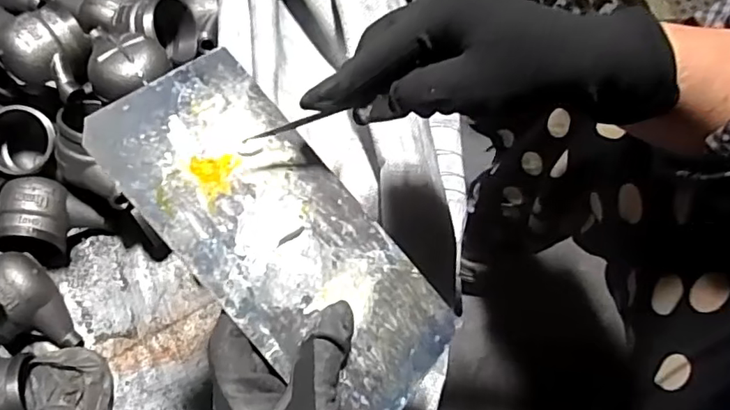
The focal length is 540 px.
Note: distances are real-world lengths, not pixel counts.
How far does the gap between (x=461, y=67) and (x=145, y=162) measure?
0.567 ft

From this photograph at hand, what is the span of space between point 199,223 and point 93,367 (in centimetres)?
37.9

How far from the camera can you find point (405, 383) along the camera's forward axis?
0.319 meters

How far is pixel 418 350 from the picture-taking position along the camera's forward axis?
333mm

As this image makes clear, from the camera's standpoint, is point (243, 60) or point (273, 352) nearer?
point (273, 352)

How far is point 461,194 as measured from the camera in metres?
0.593

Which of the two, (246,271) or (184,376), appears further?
(184,376)

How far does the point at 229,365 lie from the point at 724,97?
0.285 m

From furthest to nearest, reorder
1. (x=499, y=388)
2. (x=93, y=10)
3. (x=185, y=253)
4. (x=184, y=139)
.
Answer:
1. (x=499, y=388)
2. (x=93, y=10)
3. (x=184, y=139)
4. (x=185, y=253)

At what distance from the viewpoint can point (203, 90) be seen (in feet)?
1.060

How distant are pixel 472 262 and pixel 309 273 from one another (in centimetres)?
45.2

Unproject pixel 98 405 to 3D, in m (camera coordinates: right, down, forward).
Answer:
(-0.288, 0.217, 0.532)

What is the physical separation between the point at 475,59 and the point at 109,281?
0.514 m

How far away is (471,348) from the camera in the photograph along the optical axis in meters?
0.747

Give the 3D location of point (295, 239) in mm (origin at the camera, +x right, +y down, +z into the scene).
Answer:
(-43, 21, 317)

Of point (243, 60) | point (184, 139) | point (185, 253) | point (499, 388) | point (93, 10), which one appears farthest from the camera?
point (499, 388)

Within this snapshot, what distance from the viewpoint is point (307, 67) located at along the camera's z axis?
1.852 ft

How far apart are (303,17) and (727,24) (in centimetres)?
35.7

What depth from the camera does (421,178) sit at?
0.469 m

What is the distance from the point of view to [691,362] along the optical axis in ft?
1.329

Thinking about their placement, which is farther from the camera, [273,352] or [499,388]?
[499,388]

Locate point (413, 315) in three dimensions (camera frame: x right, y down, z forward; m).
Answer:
(0.029, 0.070, 0.342)

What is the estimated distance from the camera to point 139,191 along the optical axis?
276 millimetres
